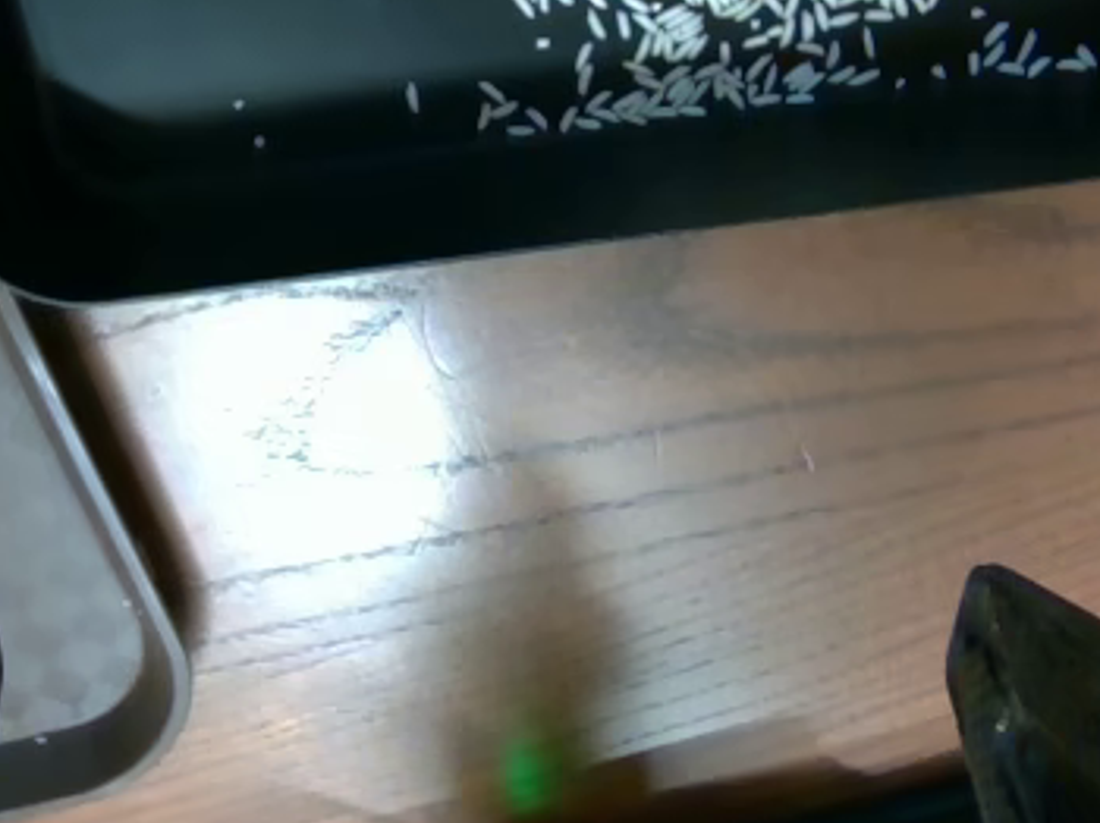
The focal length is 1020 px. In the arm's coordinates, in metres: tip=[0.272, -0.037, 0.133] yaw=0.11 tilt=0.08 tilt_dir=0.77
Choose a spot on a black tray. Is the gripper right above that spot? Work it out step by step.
Black tray: at (95, 7)
Where the gripper would land: (418, 265)
Error right in the picture ~ -0.066 m
Error up in the picture ~ 0.043 m
Picture right, in the arm's axes = (cos(yaw), sin(yaw)) = (cos(0.11), sin(0.11)) = (0.994, 0.110)
Picture up, in the arm's axes = (-sin(yaw), cos(yaw)) = (-0.110, 0.994)
Move = error right * picture right + error up * picture up = -0.066 * (0.994, 0.110) + 0.043 * (-0.110, 0.994) = (-0.070, 0.035) m
Goal = tip + move = (0.272, -0.037) + (-0.070, 0.035) = (0.202, -0.002) m
Length of the move = sqrt((-0.070)**2 + 0.035**2) = 0.078 m
Lined up (within 0.02 m)? 0.078 >= 0.02, so no
